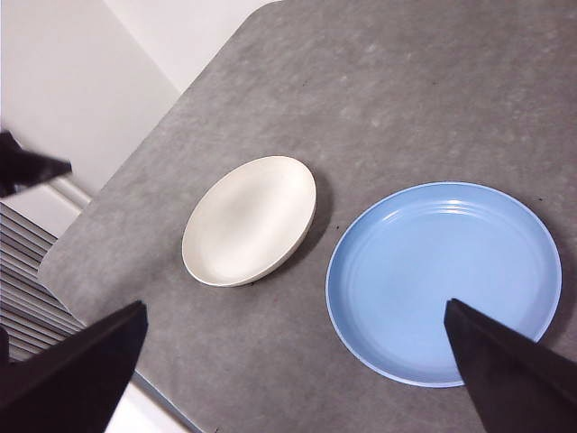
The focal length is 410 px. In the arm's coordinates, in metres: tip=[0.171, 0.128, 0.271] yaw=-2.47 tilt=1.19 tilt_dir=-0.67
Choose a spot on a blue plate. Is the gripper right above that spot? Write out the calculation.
Blue plate: at (435, 243)
Where the gripper would land: below the image
Error right in the image ≈ 0.022 m
Error up in the image ≈ 0.192 m
Image right, in the arm's axes = (cos(yaw), sin(yaw)) = (cos(-2.47), sin(-2.47)) = (-0.783, -0.622)
Image up, in the arm's axes = (-sin(yaw), cos(yaw)) = (0.622, -0.783)
Move = error right × image right + error up × image up = 0.022 × (-0.783, -0.622) + 0.192 × (0.622, -0.783) = (0.102, -0.164) m
Goal = tip + move = (0.171, 0.128) + (0.102, -0.164) = (0.273, -0.036) m
Distance to move = √(0.102² + (-0.164)²) = 0.193 m
Lined up (within 0.02 m)? 0.193 ≥ 0.02, so no
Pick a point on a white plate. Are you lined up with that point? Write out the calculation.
White plate: at (251, 220)
Where the gripper would land: below the image
Error right in the image ≈ -0.190 m
Error up in the image ≈ 0.296 m
Image right, in the arm's axes = (cos(yaw), sin(yaw)) = (cos(-2.47), sin(-2.47)) = (-0.783, -0.622)
Image up, in the arm's axes = (-sin(yaw), cos(yaw)) = (0.622, -0.783)
Move = error right × image right + error up × image up = -0.190 × (-0.783, -0.622) + 0.296 × (0.622, -0.783) = (0.333, -0.114) m
Goal = tip + move = (0.171, 0.128) + (0.333, -0.114) = (0.504, 0.014) m
Distance to move = √(0.333² + (-0.114)²) = 0.352 m
Lined up (within 0.02 m)? 0.352 ≥ 0.02, so no
